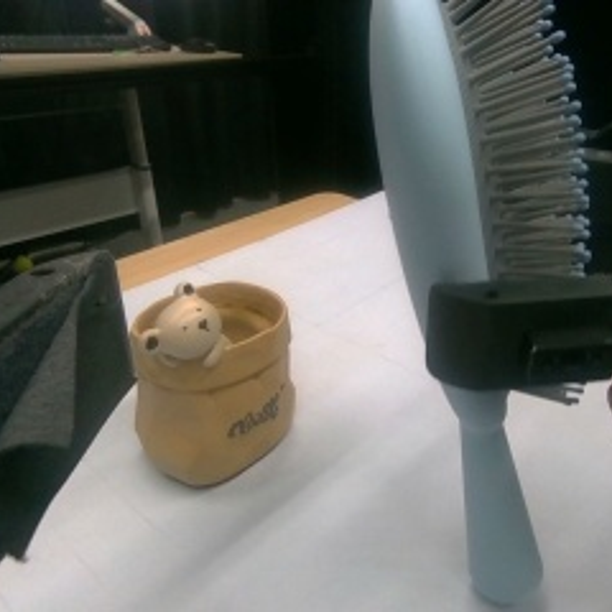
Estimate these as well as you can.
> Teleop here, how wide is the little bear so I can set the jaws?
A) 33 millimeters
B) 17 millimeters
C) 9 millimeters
A)
